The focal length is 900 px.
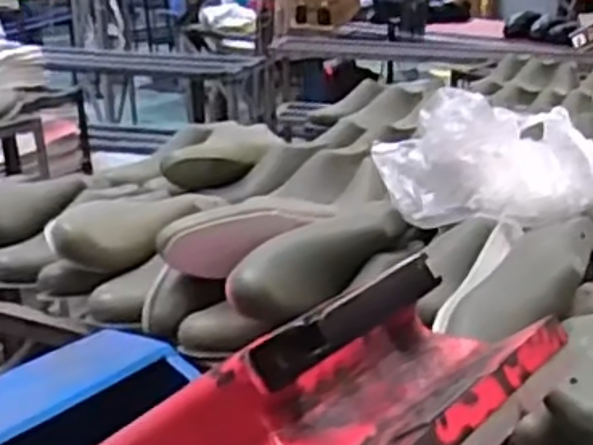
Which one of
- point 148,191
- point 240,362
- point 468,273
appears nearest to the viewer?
point 240,362

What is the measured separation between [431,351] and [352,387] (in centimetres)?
7.4

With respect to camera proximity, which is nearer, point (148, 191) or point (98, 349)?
point (98, 349)

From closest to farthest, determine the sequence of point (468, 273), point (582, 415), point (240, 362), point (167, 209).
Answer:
point (240, 362), point (582, 415), point (468, 273), point (167, 209)

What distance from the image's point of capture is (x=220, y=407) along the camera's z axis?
526 millimetres

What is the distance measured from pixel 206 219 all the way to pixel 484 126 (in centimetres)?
32.4

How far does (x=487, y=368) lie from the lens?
1.853ft

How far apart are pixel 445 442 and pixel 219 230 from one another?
1.835ft

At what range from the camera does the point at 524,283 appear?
0.861m

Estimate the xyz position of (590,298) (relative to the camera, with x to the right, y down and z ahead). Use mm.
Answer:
(318, 82, 943)

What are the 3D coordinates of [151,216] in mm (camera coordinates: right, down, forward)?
(-175, -7, 1161)

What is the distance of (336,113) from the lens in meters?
2.022

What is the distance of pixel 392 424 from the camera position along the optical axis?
528 mm

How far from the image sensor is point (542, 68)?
7.986ft

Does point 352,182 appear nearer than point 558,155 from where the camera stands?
No

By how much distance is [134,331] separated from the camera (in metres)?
1.042

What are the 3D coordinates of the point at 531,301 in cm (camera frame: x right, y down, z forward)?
(22.3, 7.5, 83.5)

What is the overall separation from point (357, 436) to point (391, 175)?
0.582 metres

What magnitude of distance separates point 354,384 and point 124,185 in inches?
34.27

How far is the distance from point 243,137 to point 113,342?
0.550 meters

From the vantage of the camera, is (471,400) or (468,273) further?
(468,273)

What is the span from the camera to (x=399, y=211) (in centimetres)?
104.0

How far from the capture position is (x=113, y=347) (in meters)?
0.979
